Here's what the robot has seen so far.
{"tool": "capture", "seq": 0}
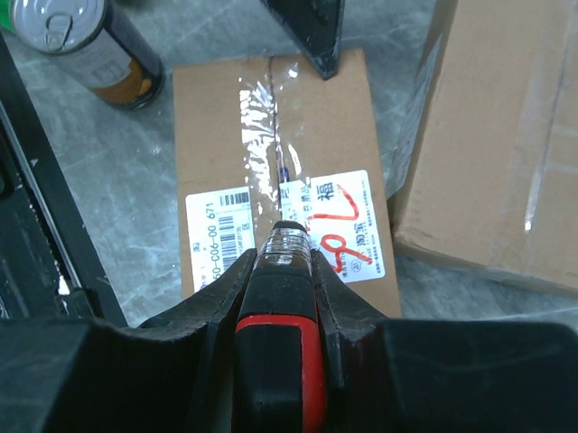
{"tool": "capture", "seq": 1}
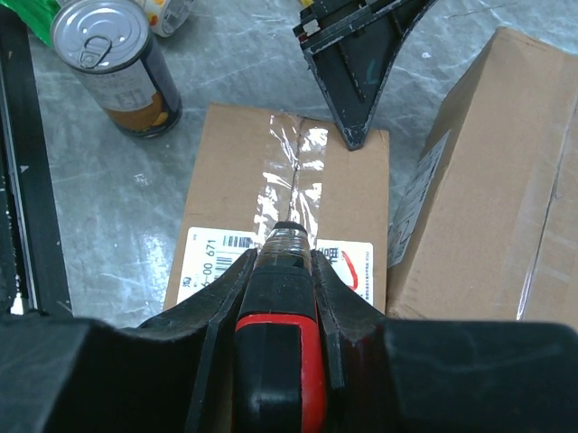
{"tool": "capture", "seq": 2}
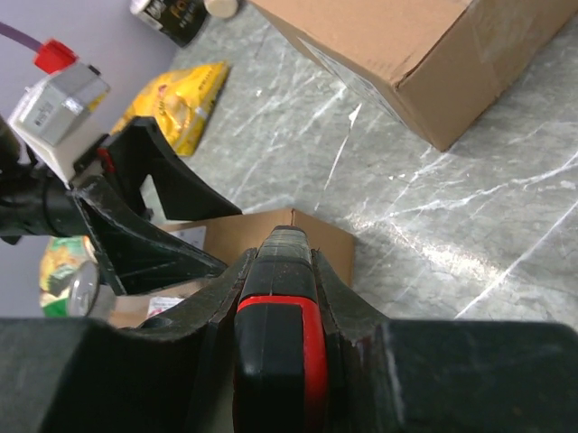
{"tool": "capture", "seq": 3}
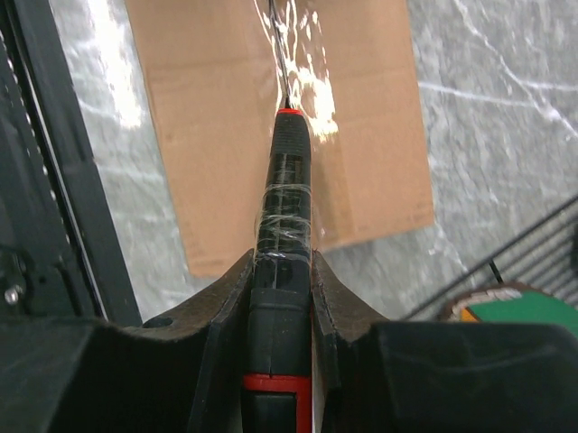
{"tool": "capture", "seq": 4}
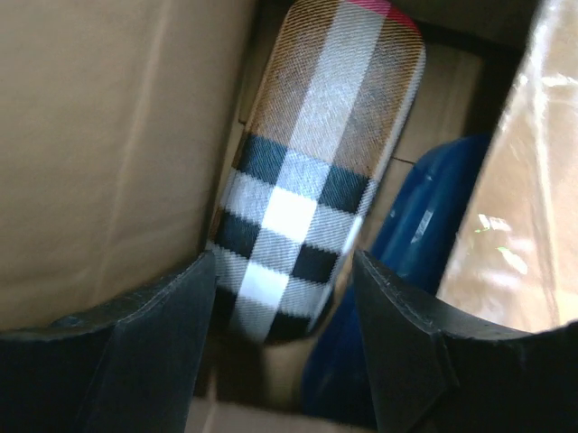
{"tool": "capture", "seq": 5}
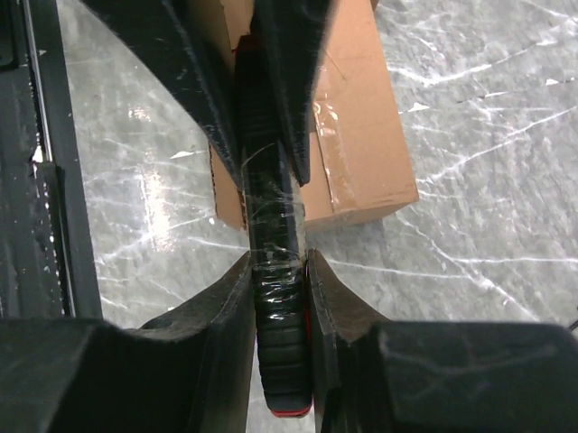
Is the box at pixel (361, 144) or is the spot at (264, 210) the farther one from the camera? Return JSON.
{"result": "box at pixel (361, 144)"}
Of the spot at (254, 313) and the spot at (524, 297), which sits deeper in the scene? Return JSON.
{"result": "spot at (524, 297)"}
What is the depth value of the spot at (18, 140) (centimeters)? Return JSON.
{"result_cm": 40.3}
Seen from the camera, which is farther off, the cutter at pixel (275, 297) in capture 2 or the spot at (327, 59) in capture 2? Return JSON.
{"result": "spot at (327, 59) in capture 2"}
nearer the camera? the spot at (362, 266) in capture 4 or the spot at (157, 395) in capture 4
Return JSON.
{"result": "spot at (157, 395) in capture 4"}
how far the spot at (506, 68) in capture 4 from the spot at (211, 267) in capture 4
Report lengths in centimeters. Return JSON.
{"result_cm": 17.1}
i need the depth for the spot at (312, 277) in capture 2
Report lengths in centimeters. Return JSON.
{"result_cm": 9.7}
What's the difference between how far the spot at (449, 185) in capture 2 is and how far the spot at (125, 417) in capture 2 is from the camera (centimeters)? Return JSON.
{"result_cm": 26.0}
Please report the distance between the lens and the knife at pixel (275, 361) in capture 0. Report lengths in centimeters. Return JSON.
{"result_cm": 7.4}
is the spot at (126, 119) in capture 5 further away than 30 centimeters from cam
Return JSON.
{"result": true}
